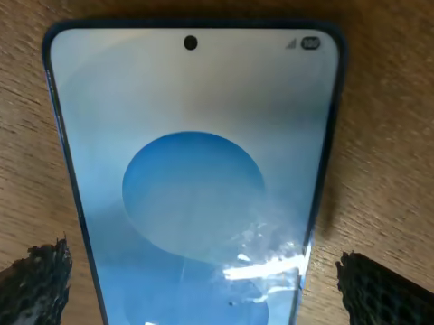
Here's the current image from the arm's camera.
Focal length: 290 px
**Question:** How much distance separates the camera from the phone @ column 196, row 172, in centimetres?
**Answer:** 8.8 cm

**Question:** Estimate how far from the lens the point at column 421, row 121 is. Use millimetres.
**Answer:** 91 mm

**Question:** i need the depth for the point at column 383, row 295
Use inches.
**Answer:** 3.2 in

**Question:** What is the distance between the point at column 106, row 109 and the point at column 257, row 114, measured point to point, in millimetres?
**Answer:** 42 mm

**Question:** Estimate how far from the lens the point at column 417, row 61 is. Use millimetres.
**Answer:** 83 mm

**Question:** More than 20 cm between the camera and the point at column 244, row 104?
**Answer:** No

